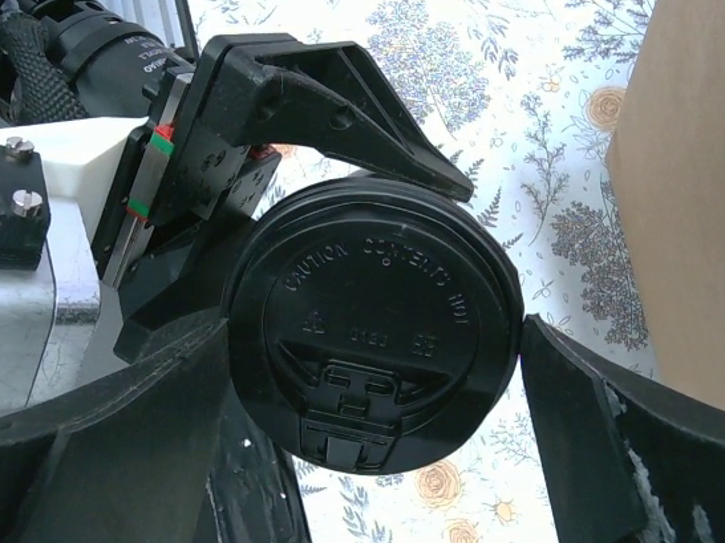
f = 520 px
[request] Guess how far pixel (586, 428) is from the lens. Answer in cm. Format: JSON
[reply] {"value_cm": 10.1}
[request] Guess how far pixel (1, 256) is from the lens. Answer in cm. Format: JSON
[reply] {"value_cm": 10.6}
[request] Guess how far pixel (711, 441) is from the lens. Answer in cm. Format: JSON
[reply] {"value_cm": 6.4}
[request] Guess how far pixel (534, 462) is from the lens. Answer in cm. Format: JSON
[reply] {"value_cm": 37.9}
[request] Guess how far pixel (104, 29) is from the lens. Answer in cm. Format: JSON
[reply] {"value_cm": 18.0}
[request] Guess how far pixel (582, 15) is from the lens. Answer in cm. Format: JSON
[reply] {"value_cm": 43.2}
